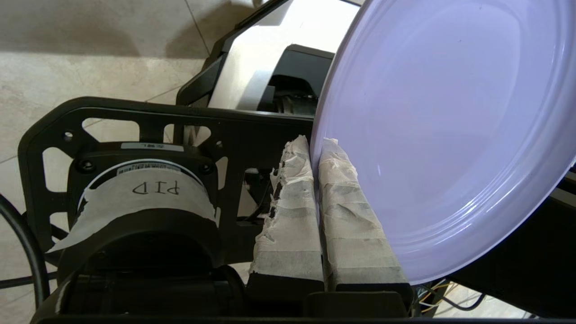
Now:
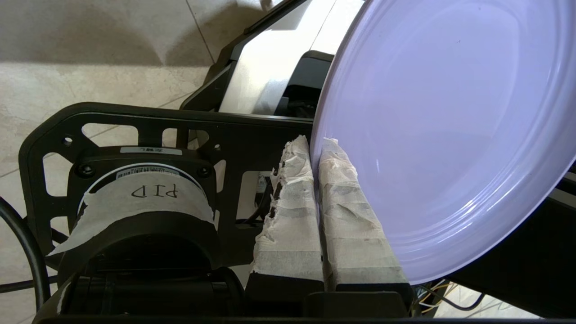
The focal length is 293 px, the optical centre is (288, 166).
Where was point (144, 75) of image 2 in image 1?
[146, 66]
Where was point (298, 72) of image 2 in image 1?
[281, 63]
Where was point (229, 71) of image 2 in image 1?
[221, 62]
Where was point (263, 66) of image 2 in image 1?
[250, 57]
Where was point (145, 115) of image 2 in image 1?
moved
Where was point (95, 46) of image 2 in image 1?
[102, 39]
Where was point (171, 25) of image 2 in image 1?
[171, 21]
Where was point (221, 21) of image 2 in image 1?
[216, 18]
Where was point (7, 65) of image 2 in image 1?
[25, 54]
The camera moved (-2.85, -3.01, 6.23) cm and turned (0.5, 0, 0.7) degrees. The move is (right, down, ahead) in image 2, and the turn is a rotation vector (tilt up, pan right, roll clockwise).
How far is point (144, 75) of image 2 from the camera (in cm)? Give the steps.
Same point in image 1: (146, 66)
Lens distortion: small
Without the rotation = (146, 66) rotated by (-0.5, 0, -0.7) degrees = (145, 71)
Parallax in y = 71 - 75 = -4 px, too small to triangulate
Estimated depth: about 59.2 cm
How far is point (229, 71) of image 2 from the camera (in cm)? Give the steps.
Same point in image 1: (221, 62)
Lens distortion: small
Without the rotation = (221, 62) rotated by (-0.5, 0, -0.7) degrees = (220, 66)
Parallax in x = 220 - 229 = -9 px, too small to triangulate
Estimated depth: about 43.7 cm
